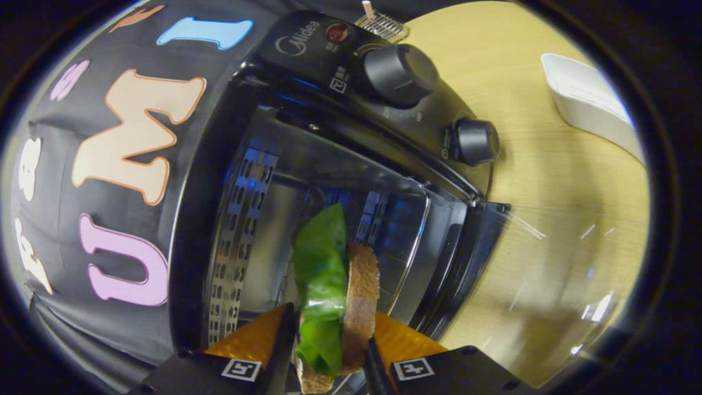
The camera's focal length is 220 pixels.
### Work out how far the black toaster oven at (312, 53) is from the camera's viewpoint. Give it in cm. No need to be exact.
7 cm.

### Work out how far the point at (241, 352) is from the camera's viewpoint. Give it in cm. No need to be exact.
6 cm.

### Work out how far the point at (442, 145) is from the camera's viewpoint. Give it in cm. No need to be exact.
11 cm.

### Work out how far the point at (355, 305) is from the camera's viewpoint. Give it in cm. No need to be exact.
9 cm.

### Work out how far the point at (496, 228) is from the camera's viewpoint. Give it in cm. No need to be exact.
14 cm.

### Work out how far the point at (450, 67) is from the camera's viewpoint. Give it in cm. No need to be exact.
24 cm.

